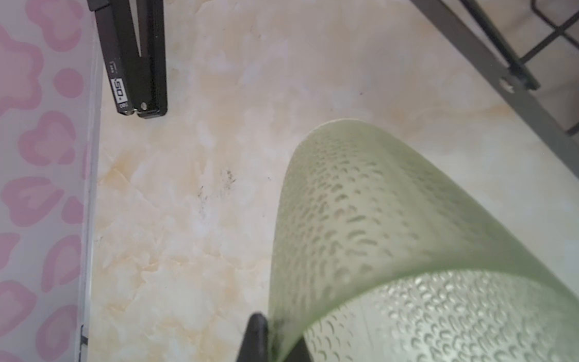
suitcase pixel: not found
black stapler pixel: (x=127, y=19)
